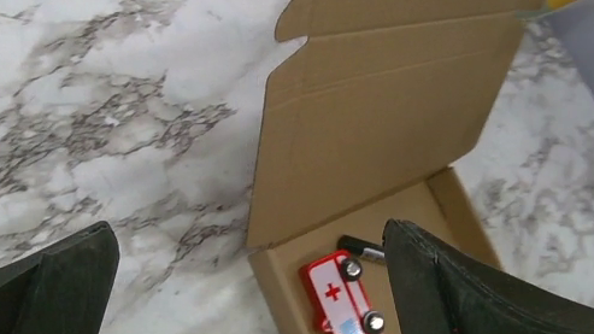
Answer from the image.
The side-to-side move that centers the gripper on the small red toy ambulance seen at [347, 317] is 5.7 cm to the right.
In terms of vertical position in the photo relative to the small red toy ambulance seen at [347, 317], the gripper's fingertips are further up.
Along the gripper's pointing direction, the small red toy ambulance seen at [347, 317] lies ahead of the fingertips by 4.6 cm.
